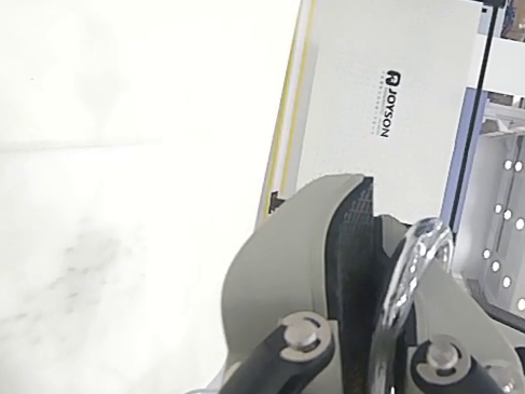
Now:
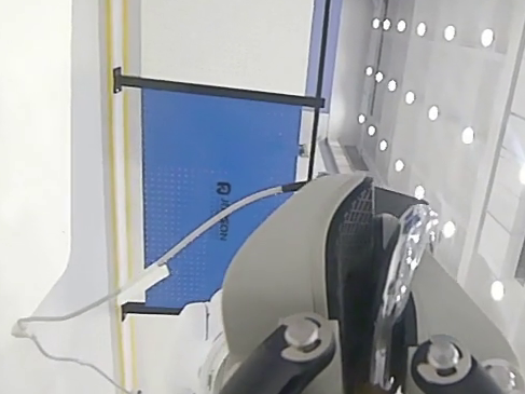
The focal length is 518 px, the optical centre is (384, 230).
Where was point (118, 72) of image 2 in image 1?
[274, 196]
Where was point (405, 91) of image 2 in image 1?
out of view
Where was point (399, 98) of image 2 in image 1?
out of view
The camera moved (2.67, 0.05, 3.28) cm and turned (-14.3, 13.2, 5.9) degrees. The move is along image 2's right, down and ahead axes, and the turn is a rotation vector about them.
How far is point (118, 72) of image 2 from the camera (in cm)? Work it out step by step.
Same point in image 1: (274, 196)
Lens distortion: too large to triangulate
Estimated depth ≈ 286.8 cm
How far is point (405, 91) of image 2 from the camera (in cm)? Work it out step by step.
Same point in image 1: out of view, so can't triangulate
Estimated depth ≈ 857.9 cm
